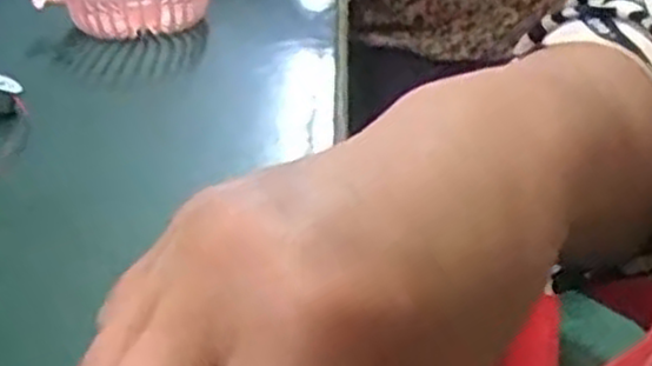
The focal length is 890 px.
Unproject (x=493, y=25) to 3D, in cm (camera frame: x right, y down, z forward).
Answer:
(15.0, -14.1, 79.9)

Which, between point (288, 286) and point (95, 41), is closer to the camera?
point (288, 286)

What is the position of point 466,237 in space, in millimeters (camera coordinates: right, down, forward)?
(29, 11, 185)

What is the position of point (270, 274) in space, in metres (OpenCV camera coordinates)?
(-0.011, 0.017, 0.167)

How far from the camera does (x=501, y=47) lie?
0.795 m

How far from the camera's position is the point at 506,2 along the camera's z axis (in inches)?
31.07

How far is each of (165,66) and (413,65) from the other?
14.29 inches

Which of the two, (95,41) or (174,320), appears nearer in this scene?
(174,320)

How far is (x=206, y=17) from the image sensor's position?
22.24 inches

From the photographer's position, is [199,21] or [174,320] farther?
[199,21]

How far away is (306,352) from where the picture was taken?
158 millimetres

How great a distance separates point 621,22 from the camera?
32.9 centimetres

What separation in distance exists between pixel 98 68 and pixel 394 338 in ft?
1.250

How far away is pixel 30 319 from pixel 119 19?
275 mm

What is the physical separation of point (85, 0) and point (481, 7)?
396mm

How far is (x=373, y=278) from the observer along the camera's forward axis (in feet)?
0.542

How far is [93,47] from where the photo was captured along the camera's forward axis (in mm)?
531

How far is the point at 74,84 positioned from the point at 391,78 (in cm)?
39.7

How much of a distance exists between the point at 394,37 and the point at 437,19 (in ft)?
0.139

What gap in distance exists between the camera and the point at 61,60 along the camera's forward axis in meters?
0.502

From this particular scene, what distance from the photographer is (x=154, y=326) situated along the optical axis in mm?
176
